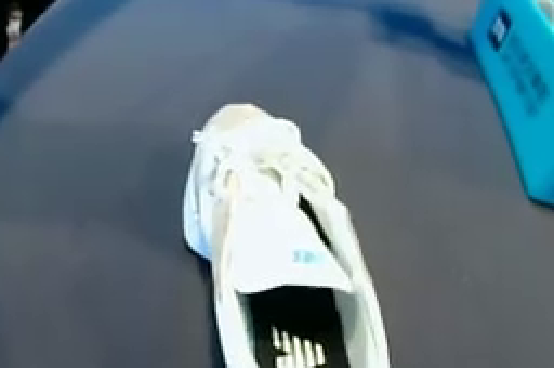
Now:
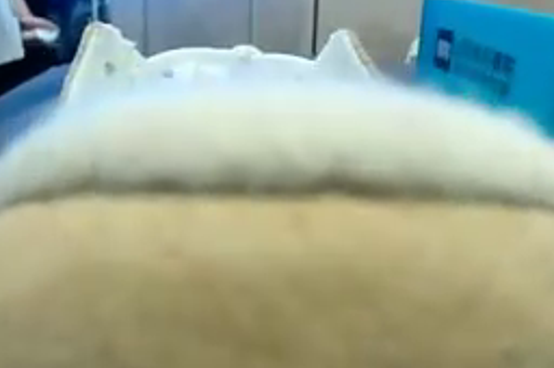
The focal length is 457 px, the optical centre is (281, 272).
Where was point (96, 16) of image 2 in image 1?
out of view
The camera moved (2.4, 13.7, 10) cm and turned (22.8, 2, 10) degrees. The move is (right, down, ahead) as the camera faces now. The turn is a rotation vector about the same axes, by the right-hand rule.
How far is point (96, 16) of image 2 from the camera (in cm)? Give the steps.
In image 1: out of view, so can't triangulate
Depth ~ 169.1 cm
